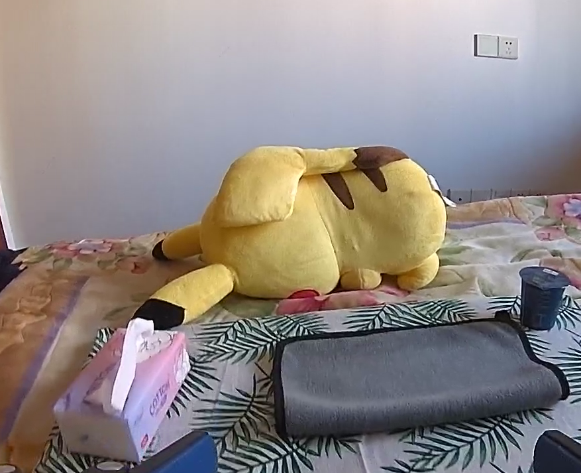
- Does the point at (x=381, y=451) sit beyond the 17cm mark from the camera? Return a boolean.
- true
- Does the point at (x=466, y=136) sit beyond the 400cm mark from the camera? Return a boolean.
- false
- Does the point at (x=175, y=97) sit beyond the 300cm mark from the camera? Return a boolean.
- false
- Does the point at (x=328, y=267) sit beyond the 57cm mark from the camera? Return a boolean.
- true
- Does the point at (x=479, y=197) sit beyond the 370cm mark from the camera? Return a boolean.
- false
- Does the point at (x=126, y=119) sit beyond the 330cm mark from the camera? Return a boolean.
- false
